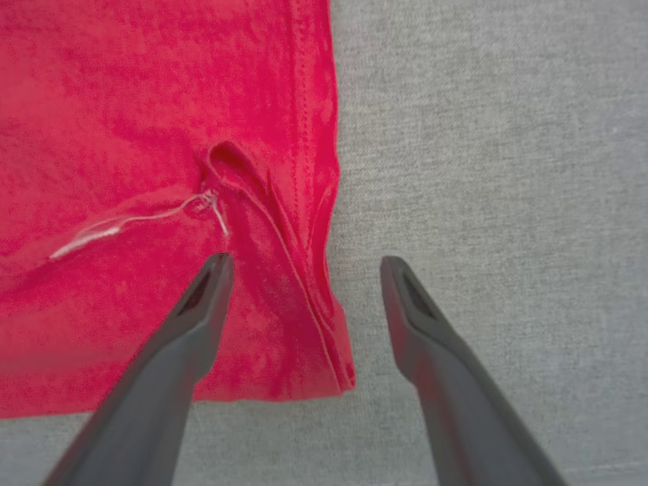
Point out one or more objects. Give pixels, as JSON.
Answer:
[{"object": "loose white thread", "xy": [105, 233]}]

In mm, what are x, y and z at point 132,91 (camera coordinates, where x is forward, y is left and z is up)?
(125, 67, 53)

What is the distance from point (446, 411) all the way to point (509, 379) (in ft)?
0.260

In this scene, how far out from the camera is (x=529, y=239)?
0.437ft

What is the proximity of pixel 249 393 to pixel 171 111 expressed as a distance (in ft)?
0.336

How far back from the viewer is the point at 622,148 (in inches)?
5.26

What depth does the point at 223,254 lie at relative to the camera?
0.340ft

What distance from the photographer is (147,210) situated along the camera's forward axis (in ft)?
0.413

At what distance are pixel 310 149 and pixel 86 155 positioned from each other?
7.8 cm

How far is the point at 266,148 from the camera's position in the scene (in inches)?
4.91

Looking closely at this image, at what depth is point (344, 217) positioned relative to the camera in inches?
5.14

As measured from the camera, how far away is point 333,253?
0.131 m

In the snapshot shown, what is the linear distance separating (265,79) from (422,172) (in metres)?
0.062

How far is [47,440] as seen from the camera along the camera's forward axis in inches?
5.21

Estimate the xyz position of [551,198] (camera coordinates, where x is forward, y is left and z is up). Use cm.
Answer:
(13.3, -7.6, 1.5)
